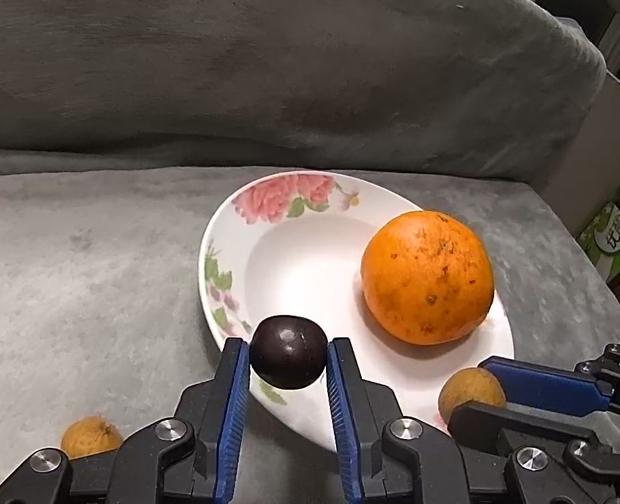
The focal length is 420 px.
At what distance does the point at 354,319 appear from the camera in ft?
0.743

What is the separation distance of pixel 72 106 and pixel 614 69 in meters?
2.169

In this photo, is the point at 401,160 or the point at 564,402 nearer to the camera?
the point at 564,402

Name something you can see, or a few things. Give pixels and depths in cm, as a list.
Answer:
- grey cushion (159, 15): 18.0 cm
- white floral plate (290, 259): 23.3 cm
- big orange (426, 277): 19.5 cm
- longan (91, 437): 12.2 cm
- dark plum (286, 351): 11.5 cm

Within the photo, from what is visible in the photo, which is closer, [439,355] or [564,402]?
[564,402]

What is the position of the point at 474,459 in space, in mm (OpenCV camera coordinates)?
(35, 44, 75)

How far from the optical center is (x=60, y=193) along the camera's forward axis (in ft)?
0.700

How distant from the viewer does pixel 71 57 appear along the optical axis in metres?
0.178

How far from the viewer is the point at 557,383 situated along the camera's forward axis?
142 millimetres

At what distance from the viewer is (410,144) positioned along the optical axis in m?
0.343

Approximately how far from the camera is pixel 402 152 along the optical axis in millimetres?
347

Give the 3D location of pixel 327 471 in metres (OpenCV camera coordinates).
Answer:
(0.009, 0.096, 0.164)

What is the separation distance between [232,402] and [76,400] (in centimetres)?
10.0

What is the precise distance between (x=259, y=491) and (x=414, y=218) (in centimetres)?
15.3

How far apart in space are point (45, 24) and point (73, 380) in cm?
17.5

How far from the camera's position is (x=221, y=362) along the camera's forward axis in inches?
4.19

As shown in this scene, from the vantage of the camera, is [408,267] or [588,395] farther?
[408,267]

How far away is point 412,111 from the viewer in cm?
31.8
